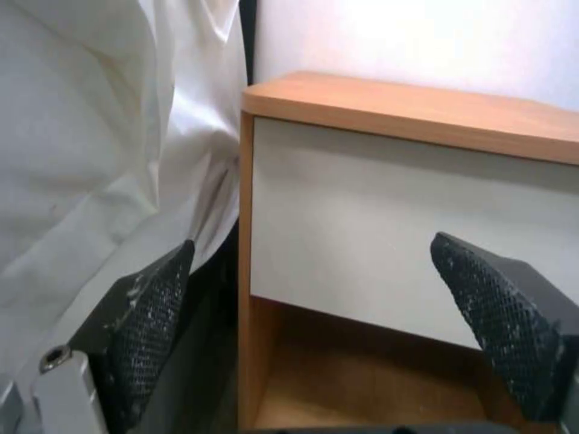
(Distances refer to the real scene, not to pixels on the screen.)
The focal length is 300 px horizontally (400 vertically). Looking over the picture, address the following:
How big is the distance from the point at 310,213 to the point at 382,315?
0.11 metres

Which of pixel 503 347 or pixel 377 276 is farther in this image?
pixel 377 276

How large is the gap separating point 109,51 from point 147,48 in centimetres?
1.4

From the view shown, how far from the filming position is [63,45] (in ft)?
0.34

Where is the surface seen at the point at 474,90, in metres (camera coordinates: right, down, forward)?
(0.326, -0.171, 0.511)

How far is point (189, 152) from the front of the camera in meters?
0.30

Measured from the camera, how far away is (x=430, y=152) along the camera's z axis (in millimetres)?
256

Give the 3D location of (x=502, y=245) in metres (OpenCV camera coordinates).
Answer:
(0.196, 0.017, 0.268)

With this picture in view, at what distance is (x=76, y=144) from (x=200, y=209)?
225 millimetres

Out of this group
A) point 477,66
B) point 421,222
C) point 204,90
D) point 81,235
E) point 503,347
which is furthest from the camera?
point 477,66

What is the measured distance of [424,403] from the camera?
0.51m

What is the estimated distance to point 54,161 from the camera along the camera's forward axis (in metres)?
0.11

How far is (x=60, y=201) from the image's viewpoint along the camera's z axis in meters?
0.12

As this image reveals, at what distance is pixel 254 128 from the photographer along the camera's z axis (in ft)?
0.91

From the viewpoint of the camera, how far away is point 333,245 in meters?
0.30

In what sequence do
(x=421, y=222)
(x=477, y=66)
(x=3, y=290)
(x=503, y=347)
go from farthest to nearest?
(x=477, y=66) > (x=421, y=222) > (x=3, y=290) > (x=503, y=347)

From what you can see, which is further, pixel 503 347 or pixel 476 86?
pixel 476 86

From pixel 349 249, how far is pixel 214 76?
228 millimetres

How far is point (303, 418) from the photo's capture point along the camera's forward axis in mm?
468

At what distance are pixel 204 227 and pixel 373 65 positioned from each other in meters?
0.38

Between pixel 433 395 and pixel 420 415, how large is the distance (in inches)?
1.83

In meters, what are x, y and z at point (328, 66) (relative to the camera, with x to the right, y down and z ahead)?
(0.072, -0.214, 0.543)

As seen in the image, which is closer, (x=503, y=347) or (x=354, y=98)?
(x=503, y=347)
